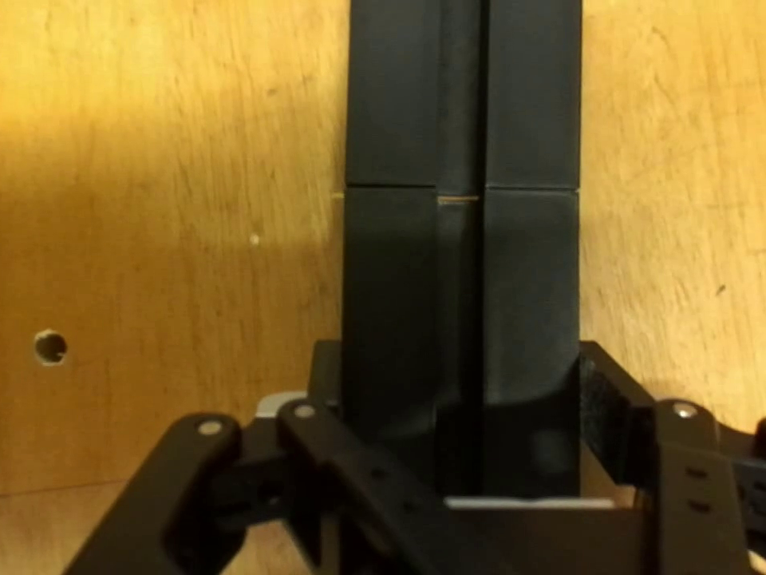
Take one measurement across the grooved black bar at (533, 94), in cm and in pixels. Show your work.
Real span ≈ 2.3 cm
Endpoints: (488, 94), (580, 94)
Apparent span = 580 − 488 = 92 px
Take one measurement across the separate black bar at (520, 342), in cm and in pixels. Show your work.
Real span ≈ 2.4 cm
Endpoints: (483, 342), (577, 342)
Apparent span = 577 − 483 = 94 px
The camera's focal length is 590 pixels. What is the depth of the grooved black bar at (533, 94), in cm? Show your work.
Distance = focal length × real span ÷ apparent span = 590 × 2.3 ÷ 92 = 14.8 cm
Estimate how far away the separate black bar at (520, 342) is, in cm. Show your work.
Distance = focal length × real span ÷ apparent span = 590 × 2.4 ÷ 94 = 15.1 cm
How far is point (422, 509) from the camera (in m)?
0.084
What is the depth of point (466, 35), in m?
0.149
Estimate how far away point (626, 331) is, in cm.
17.0
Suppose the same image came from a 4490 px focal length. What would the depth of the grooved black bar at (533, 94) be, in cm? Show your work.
Distance = focal length × real span ÷ apparent span = 4490 × 2.3 ÷ 92 = 112.2 cm
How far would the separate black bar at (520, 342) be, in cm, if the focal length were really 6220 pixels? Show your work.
Distance = focal length × real span ÷ apparent span = 6220 × 2.4 ÷ 94 = 158.8 cm
